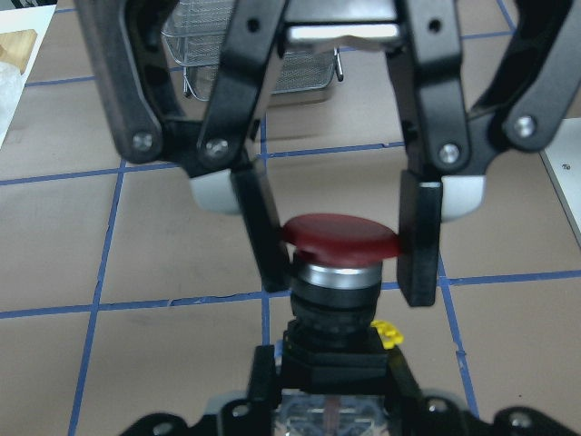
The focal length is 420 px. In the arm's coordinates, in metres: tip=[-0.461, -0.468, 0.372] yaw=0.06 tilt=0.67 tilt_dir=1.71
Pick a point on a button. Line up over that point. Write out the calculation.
Button: at (340, 238)
Where the gripper would land: (325, 370)
Error right in the image ≈ 0.008 m
Error up in the image ≈ 0.028 m
Image right, in the arm's axes = (cos(yaw), sin(yaw)) = (cos(0.06), sin(0.06)) = (0.998, 0.060)
Image up, in the arm's axes = (-sin(yaw), cos(yaw)) = (-0.060, 0.998)
Move = error right · image right + error up · image up = 0.008 · (0.998, 0.060) + 0.028 · (-0.060, 0.998) = (0.006, 0.028) m
New position = tip + move = (-0.461, -0.468) + (0.006, 0.028) = (-0.455, -0.440) m
Distance to move = √(0.006² + 0.028²) = 0.029 m
Already lined up (within 0.02 m)? 0.029 ≥ 0.02, so no
